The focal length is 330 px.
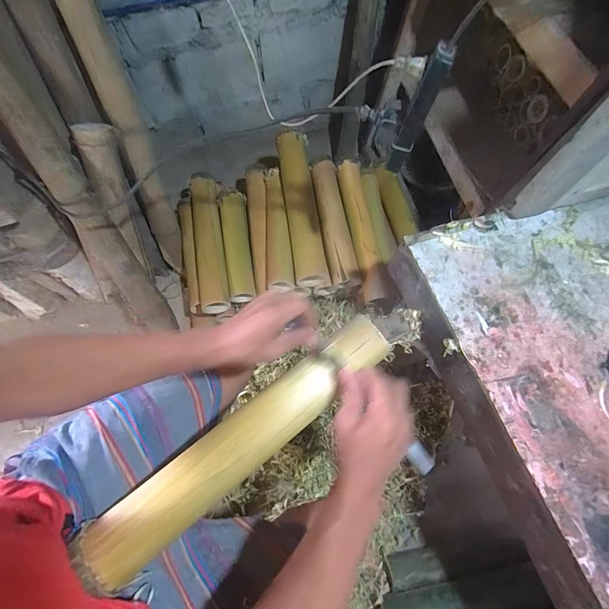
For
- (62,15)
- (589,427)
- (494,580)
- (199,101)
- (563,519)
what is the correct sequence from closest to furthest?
(563,519), (589,427), (62,15), (494,580), (199,101)

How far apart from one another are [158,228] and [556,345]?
905 mm

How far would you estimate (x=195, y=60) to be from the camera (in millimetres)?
949

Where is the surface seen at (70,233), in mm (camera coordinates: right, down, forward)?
(-575, -174, 809)

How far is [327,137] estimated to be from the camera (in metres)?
1.337

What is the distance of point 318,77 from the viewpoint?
3.622ft

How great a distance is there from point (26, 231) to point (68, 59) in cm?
37.2

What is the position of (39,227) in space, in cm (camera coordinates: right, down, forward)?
(-61.5, -17.8, 76.4)

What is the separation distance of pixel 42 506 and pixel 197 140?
1.106m

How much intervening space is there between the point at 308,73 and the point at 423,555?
1.415 m

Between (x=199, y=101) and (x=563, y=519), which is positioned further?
(x=199, y=101)

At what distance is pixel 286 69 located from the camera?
3.468ft

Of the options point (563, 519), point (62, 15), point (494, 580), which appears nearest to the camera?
point (563, 519)

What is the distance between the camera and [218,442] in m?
0.405

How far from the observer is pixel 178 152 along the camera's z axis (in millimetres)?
1133

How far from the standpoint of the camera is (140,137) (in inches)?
28.93

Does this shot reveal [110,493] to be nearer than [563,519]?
No

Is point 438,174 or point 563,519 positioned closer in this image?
point 563,519

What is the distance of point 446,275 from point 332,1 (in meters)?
0.925

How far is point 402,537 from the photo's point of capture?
2.634ft

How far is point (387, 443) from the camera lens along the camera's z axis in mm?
353

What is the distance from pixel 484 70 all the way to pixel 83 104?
0.989 m

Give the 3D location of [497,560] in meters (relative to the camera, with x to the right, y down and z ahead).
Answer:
(0.431, 0.572, 0.736)
